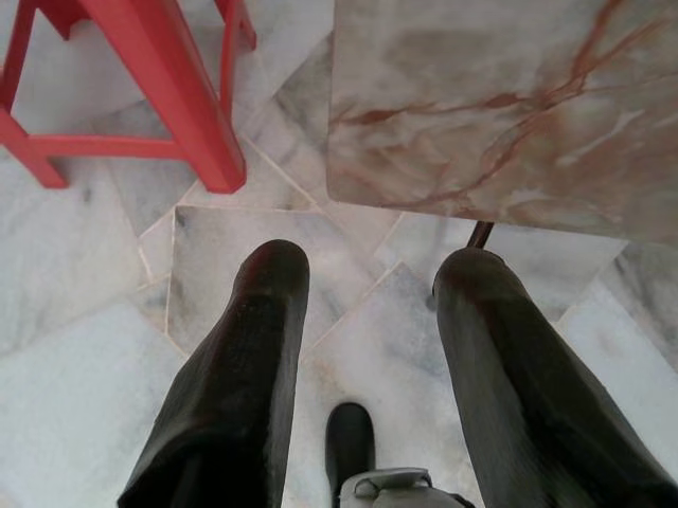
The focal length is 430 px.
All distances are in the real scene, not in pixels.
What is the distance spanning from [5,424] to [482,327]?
77.5cm

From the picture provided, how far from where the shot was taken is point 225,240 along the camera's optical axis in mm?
702

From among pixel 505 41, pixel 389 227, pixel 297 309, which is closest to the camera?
pixel 297 309

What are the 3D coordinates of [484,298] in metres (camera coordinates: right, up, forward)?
(0.026, -0.009, 0.080)

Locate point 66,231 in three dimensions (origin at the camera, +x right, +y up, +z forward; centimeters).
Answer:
(-45.1, 3.4, 69.3)

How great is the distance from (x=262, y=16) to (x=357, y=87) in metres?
0.67

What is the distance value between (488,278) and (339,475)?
564mm

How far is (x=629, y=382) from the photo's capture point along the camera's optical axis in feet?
2.23

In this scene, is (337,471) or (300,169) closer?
(337,471)

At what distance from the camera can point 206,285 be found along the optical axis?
0.68 metres

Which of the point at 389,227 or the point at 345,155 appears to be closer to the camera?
the point at 345,155

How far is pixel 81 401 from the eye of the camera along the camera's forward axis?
623 mm

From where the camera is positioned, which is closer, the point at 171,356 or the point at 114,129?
the point at 171,356

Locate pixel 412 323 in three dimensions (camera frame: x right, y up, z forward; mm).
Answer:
(109, -113, 679)

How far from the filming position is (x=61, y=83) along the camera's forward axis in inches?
30.80

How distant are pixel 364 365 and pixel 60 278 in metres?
0.49

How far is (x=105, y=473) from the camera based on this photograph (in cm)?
60.2

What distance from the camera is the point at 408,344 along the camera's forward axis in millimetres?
669

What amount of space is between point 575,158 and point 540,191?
0.06 metres

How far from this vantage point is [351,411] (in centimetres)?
62.4

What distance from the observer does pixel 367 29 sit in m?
0.25

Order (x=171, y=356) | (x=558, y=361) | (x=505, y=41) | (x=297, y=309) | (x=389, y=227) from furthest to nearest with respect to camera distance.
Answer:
(x=389, y=227), (x=171, y=356), (x=505, y=41), (x=297, y=309), (x=558, y=361)

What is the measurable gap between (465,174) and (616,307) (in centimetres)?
50.6
